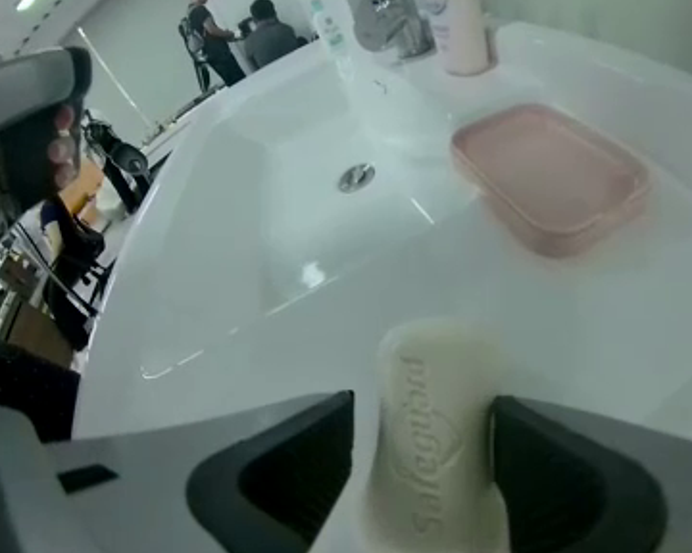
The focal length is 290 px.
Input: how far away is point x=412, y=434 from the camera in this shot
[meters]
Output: approximately 0.083 meters
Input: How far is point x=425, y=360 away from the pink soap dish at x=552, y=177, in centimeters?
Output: approximately 12.4 centimeters
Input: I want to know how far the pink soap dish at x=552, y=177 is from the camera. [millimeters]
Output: approximately 127 millimeters
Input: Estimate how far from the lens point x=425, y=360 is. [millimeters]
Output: approximately 93 millimeters
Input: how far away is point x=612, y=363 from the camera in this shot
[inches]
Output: approximately 3.2 inches
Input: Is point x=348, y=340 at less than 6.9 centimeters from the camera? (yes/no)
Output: no
